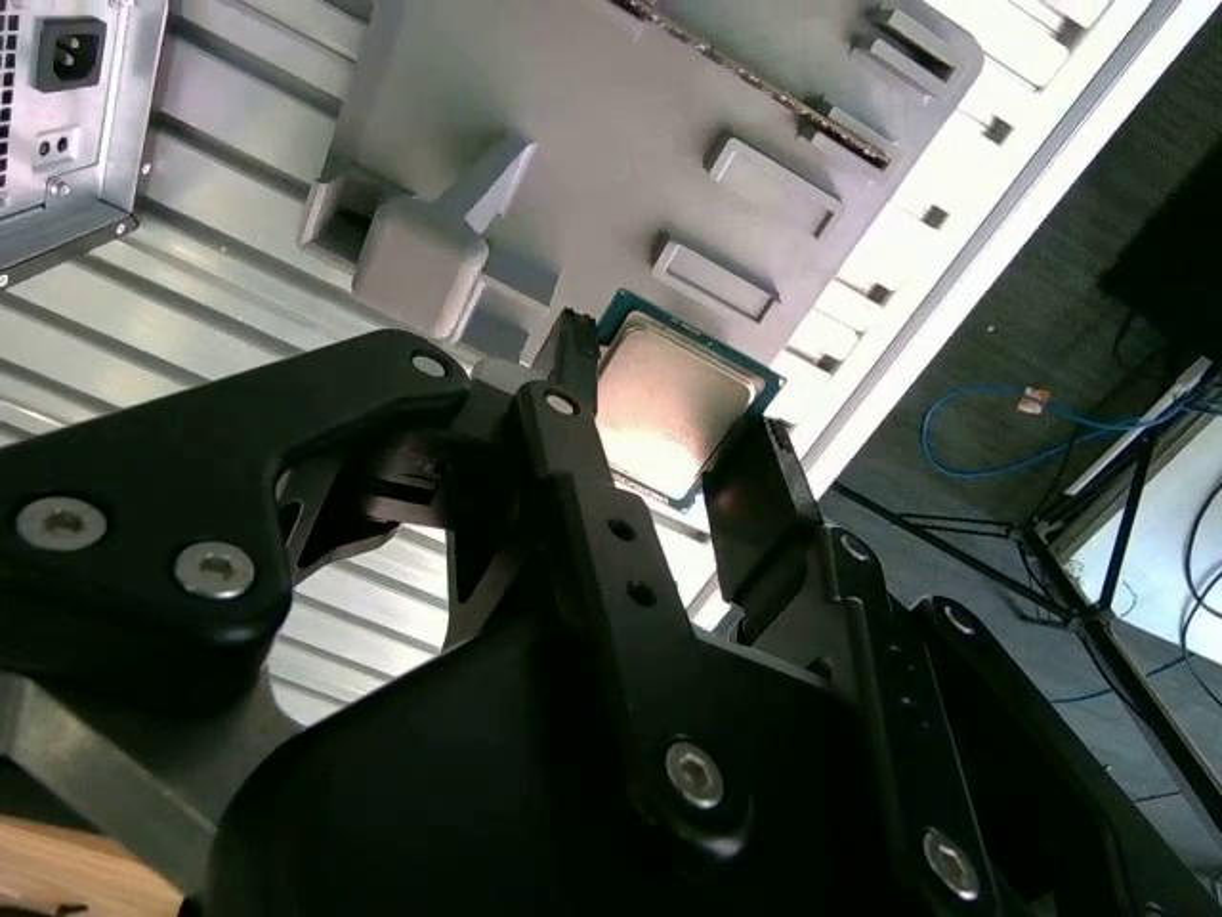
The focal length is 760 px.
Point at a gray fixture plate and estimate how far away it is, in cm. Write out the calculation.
Position in the image: (631, 113)
Edges: (360, 62), (890, 193)
Size in the image = sqrt((890 - 360)**2 + (193 - 62)**2) = 546 px
Physical size ~ 22.3 cm
Depth = focal length * physical size / size in the image = 760 * 22.3 / 546 = 31.0 cm
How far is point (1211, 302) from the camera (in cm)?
116.2
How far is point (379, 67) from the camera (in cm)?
30.0
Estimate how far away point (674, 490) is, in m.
0.159
